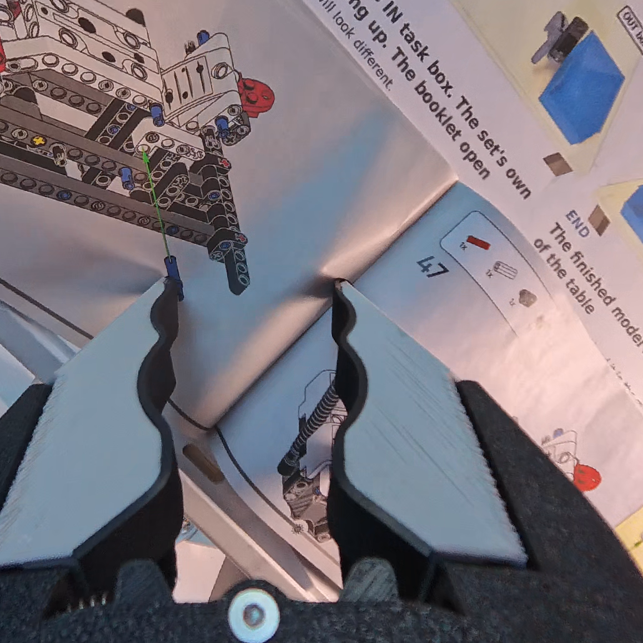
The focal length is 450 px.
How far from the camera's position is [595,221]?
6.68 inches

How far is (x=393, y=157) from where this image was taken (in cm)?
15.3

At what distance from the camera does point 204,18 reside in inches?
5.25

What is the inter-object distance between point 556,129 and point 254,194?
102 millimetres

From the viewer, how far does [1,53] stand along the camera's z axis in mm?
123

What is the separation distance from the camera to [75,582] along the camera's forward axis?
0.184 feet

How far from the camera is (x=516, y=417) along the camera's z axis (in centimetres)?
17.2

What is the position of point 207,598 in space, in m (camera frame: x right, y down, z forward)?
(-0.083, 0.195, 0.301)

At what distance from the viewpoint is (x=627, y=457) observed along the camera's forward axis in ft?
0.61

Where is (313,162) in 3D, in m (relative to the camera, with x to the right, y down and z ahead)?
(-0.005, -0.052, 0.148)

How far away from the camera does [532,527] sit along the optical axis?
7.0cm

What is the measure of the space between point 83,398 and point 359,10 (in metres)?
0.14

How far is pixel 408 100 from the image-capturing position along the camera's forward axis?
15.1cm

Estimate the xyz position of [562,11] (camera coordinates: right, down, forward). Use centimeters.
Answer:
(7.3, -9.7, 15.6)
